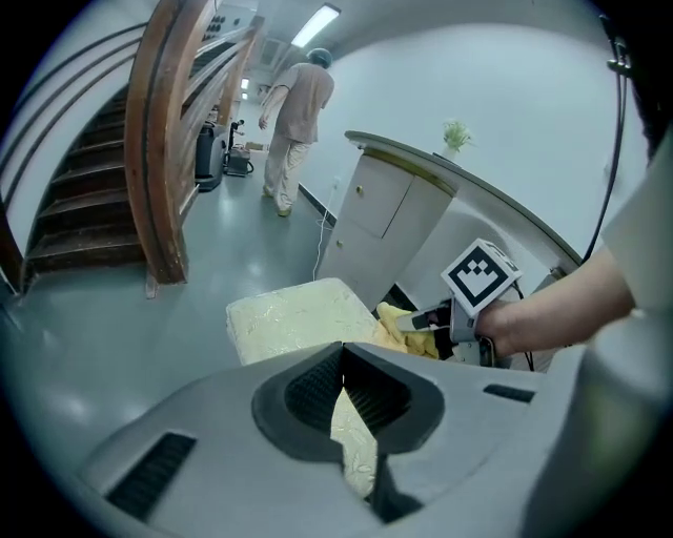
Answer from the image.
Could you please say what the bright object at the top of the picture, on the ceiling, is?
It is a long, lit ceiling light.
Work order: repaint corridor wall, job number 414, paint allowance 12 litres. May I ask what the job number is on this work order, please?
Job number 414.
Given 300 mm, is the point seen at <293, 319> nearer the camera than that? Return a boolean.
true
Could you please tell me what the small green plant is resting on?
The small green plant is on top of the counter with the cabinet doors.
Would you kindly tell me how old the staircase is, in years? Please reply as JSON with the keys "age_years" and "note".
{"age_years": null, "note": "The age of the staircase cannot be told from the photo."}
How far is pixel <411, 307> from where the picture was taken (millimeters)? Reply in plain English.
957 mm or so.
